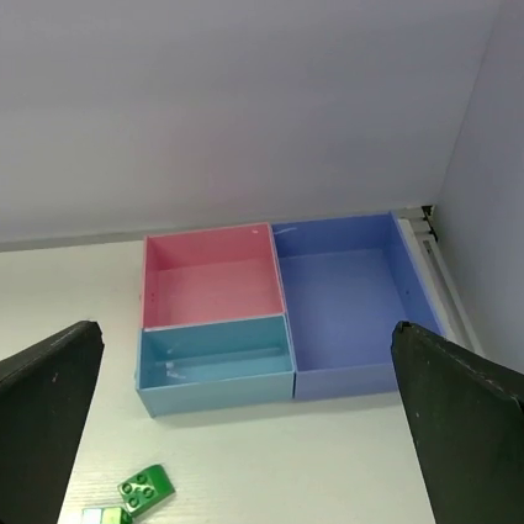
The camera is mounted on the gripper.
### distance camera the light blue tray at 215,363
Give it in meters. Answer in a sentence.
The light blue tray at 215,363 lies at roughly 0.591 m from the camera.

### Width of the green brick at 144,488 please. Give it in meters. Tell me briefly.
The green brick at 144,488 measures 0.048 m across.

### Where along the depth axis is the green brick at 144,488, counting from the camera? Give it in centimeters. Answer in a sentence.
The estimated depth of the green brick at 144,488 from the camera is 48.6 cm.

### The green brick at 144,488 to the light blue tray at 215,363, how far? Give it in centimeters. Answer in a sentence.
A string stretched from the green brick at 144,488 to the light blue tray at 215,363 would measure 16.3 cm.

